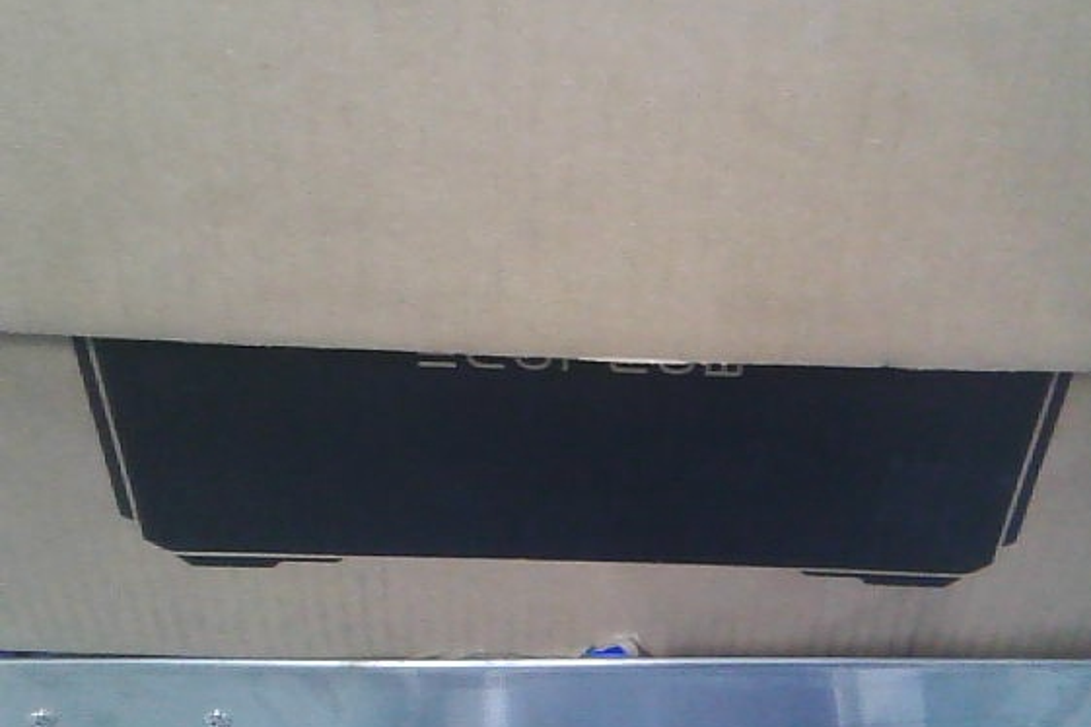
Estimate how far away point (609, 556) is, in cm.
27.9
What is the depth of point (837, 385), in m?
0.25
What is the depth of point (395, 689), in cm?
30.1
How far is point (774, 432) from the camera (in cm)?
25.6
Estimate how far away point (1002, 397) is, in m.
0.25
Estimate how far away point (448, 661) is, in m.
0.30
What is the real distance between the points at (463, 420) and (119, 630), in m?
0.13
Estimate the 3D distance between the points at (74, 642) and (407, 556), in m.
0.11
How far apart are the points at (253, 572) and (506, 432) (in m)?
0.09
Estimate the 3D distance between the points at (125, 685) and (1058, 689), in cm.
29.3
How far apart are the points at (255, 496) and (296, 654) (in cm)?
6.1
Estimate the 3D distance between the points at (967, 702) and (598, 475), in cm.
14.3
